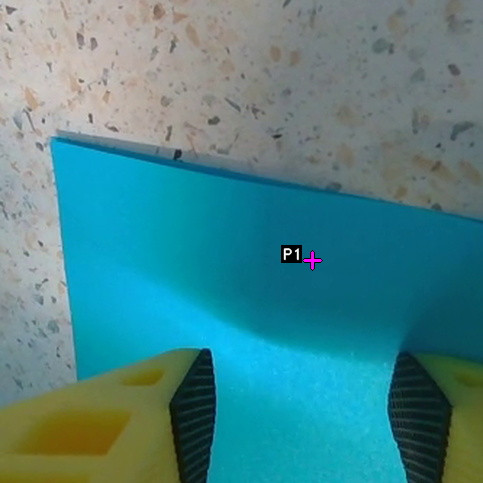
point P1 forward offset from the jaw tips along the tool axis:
9 mm
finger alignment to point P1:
right 0 mm and up 17 mm
